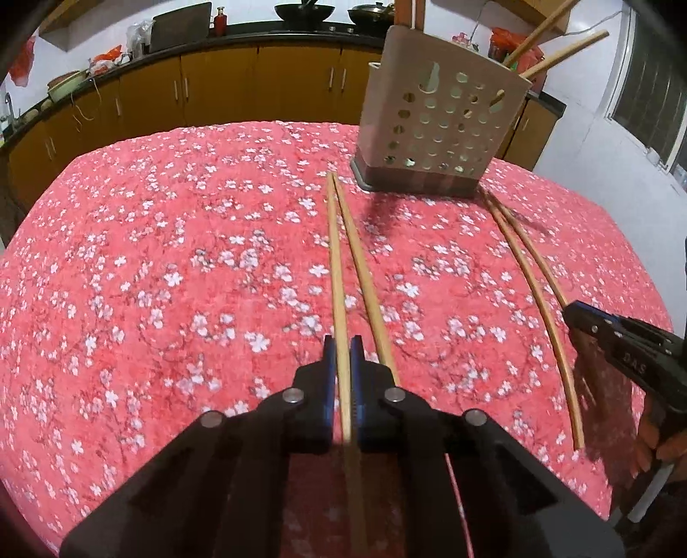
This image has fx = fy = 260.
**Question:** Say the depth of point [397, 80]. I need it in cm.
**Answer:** 13.6

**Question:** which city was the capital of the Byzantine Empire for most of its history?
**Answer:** Constantinople

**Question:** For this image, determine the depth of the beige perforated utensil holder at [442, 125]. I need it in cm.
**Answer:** 17.1

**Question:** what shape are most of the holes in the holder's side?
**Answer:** small and round

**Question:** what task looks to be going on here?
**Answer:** Picking up chopsticks, probably to put them in the holder.

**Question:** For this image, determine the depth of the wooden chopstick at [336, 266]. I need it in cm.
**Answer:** 15.3

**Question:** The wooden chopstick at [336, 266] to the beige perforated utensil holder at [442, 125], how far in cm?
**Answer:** 14.1

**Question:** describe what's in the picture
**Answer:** A gripper reaches over a kitchen table with a pink floral cloth, where wooden chopsticks lie near a perforated holder and a second gripper is at the right.

